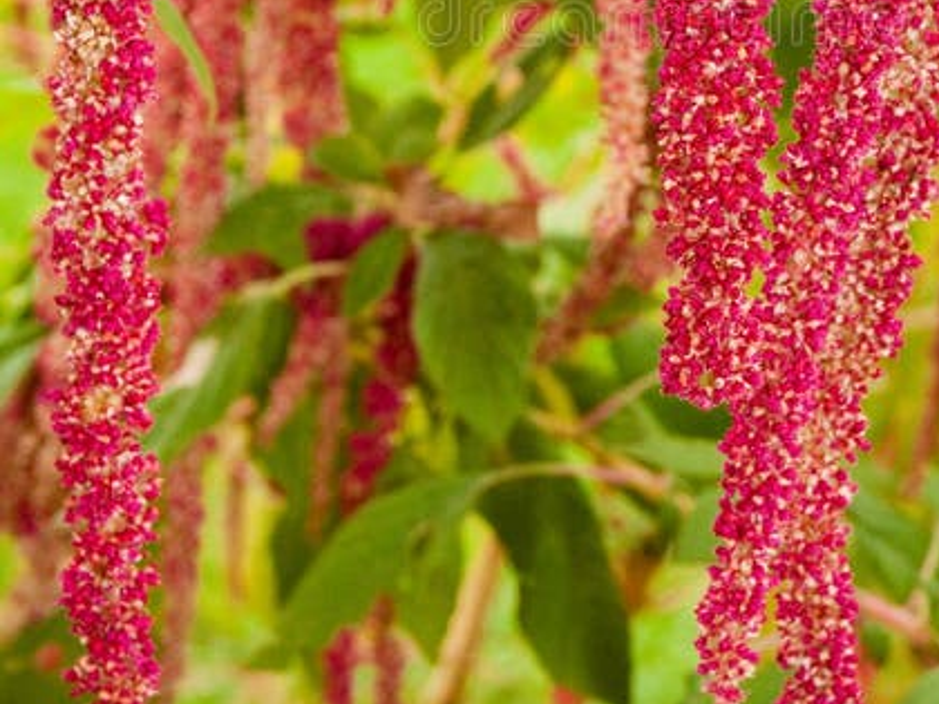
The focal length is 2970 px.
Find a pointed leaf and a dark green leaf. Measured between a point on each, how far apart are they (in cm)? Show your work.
Pointed leaf: at (475, 327), depth: about 85.4 cm
Dark green leaf: at (564, 584), depth: about 88.9 cm
Difference across the image: about 8.4 cm
Depth difference = 88.9 - 85.4 = 3.5 cm
Total distance = sqrt(difference across the image^2 + depth difference^2) = sqrt(8.4^2 + 3.5^2) = 9.1 cm
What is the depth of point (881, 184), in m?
0.561
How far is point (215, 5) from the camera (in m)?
0.796
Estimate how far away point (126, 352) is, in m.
0.555
